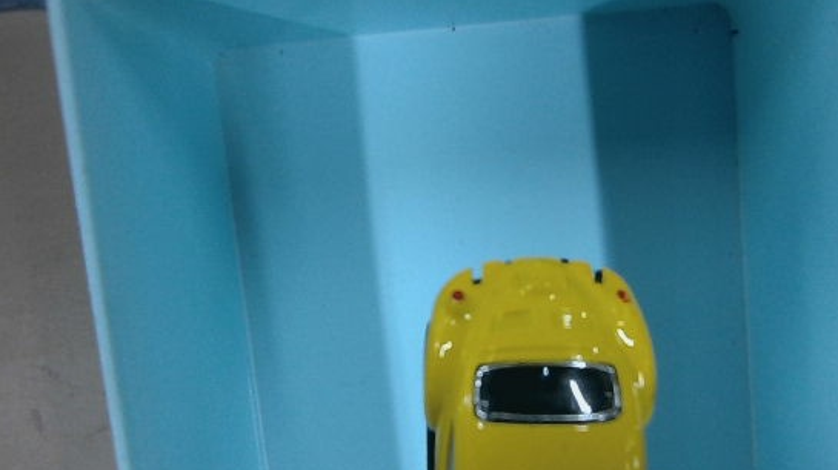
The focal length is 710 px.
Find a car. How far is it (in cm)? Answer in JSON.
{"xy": [538, 352], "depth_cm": 13.3}
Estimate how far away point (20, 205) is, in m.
0.306
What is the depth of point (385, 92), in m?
0.300
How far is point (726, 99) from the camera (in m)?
0.301
